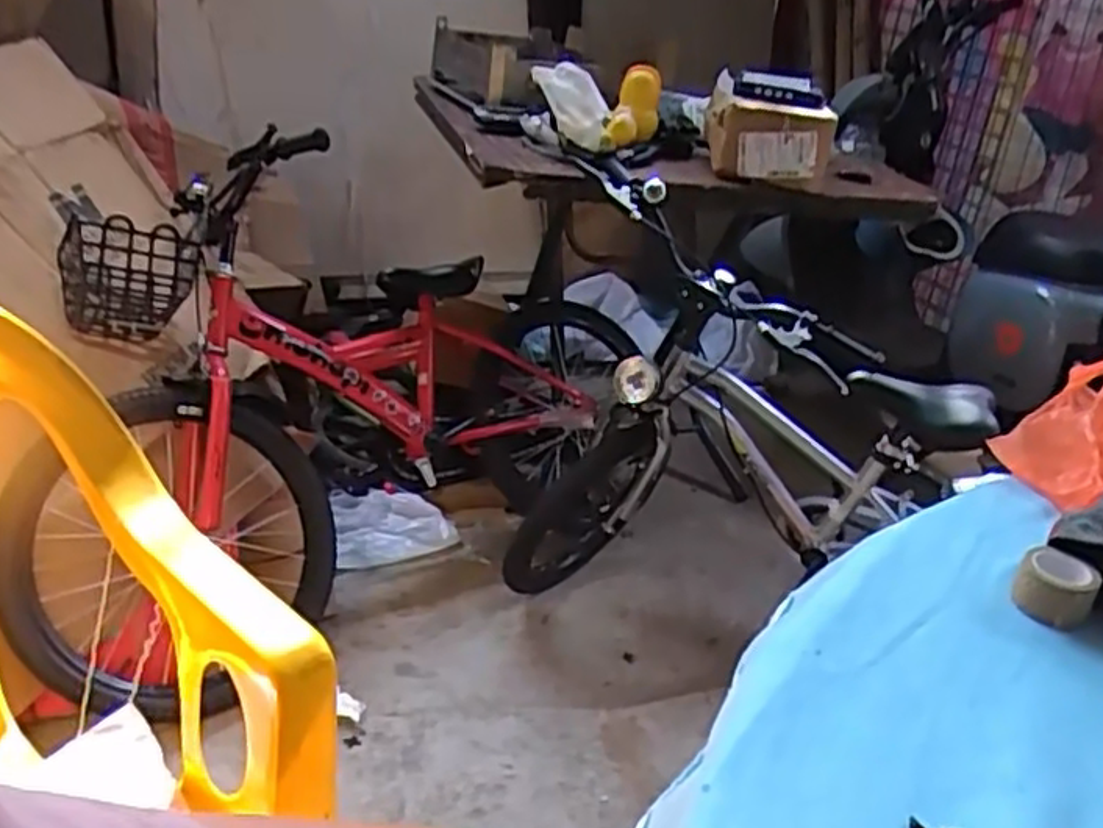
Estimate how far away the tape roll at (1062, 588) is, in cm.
48.7
